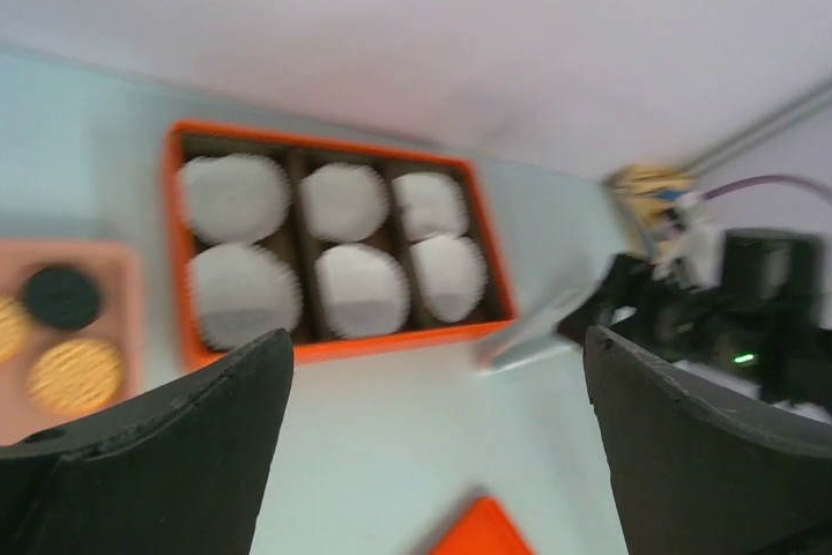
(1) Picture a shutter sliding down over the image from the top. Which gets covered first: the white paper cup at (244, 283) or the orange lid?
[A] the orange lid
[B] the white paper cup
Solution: B
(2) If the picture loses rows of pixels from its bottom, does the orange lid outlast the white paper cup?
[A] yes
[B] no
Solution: B
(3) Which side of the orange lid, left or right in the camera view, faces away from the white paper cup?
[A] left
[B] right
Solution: B
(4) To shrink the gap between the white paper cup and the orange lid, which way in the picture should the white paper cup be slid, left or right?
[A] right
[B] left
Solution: A
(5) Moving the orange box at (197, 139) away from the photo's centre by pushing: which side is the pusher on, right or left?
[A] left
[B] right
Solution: B
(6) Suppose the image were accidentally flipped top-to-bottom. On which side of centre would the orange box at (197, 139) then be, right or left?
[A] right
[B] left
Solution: B
